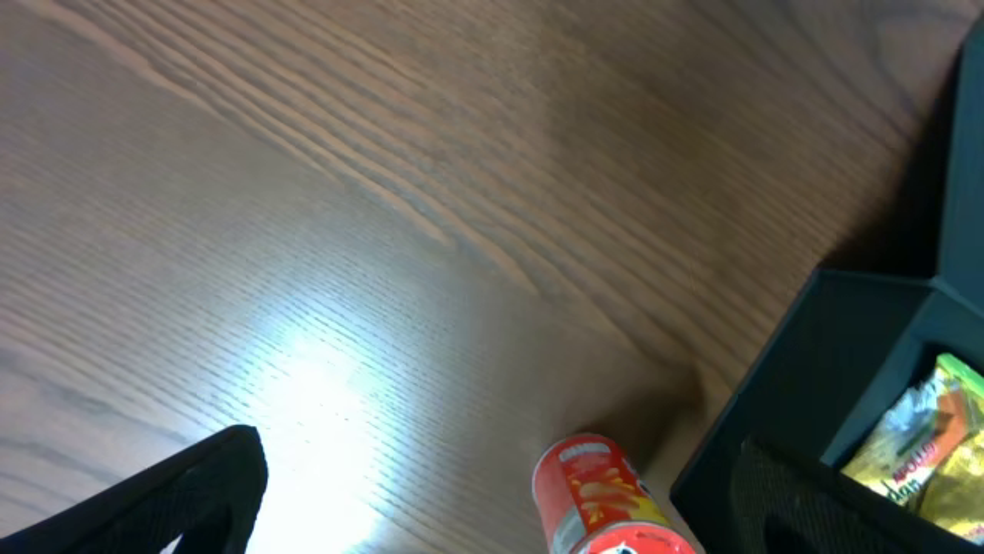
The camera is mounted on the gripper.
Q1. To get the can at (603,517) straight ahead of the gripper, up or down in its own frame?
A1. down

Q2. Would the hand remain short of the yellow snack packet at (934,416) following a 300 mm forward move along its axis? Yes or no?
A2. no

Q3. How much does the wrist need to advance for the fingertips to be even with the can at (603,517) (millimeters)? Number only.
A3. 92

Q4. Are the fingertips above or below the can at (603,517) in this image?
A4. above

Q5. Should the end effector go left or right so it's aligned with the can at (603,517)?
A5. right

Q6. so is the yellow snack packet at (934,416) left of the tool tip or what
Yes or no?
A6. no

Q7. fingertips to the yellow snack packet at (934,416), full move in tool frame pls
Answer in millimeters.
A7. 274 right; 141 down; 169 forward

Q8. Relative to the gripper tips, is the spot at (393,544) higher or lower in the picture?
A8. lower

